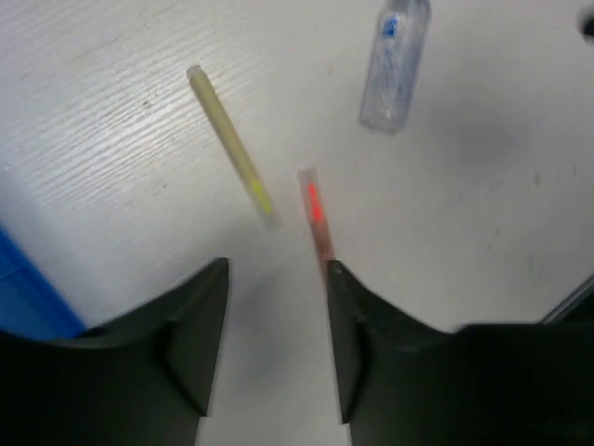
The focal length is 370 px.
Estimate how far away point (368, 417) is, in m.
0.069
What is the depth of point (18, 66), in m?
0.208
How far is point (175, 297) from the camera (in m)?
0.099
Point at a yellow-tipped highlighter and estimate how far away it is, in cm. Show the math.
Pixel: (200, 84)
Endpoints: (191, 67), (274, 224)
Size in the image = √((274 − 191)² + (224 − 67)²) = 178 px
True size ≈ 11.7 cm
Distance from the camera = focal length × true size ÷ size in the image = 370 × 11.7 ÷ 178 = 24.3 cm
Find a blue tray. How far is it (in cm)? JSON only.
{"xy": [33, 311], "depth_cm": 20.6}
